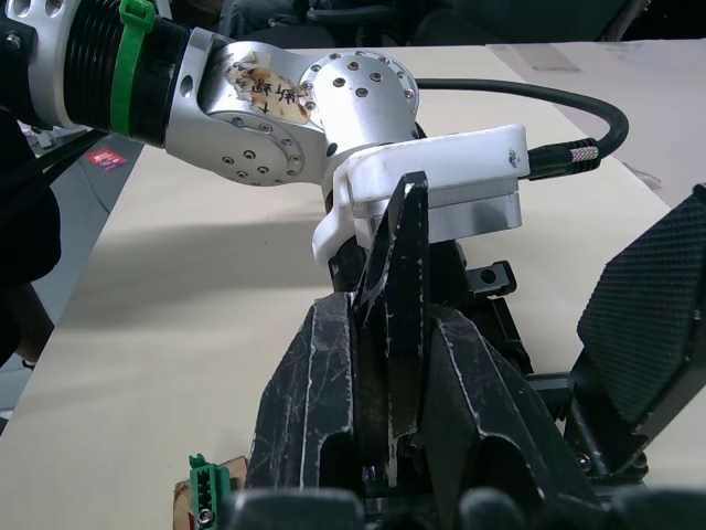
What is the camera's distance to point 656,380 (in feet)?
0.282

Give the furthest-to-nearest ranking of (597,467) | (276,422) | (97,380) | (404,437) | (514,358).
(97,380), (514,358), (597,467), (404,437), (276,422)

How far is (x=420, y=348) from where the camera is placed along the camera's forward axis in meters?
0.075

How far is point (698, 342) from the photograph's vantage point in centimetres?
7.8

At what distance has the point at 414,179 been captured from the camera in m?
0.073

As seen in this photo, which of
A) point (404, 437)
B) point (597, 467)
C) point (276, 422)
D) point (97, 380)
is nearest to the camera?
point (276, 422)

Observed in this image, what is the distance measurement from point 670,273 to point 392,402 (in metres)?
0.061

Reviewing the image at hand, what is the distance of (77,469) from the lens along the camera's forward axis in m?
0.156

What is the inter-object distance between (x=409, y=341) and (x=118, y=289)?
0.203 meters

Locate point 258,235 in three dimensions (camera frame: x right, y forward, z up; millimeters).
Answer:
(-57, 258, 15)

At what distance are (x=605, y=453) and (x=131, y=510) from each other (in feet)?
0.493

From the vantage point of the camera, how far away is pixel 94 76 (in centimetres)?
17.5

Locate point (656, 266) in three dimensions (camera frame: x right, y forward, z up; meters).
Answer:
(0.063, 0.088, -0.001)

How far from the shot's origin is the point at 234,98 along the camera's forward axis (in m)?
0.186

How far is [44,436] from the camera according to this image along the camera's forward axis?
0.165 m

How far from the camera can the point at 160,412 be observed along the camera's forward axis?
174mm

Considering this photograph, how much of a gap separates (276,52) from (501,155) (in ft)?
0.437

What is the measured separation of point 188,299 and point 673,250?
0.204 m

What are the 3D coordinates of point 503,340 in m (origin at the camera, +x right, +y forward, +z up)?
(0.051, 0.146, -0.027)

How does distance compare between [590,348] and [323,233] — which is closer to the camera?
[590,348]

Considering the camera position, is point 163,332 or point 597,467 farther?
point 163,332

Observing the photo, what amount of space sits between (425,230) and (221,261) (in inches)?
7.52

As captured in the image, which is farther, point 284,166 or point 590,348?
point 284,166
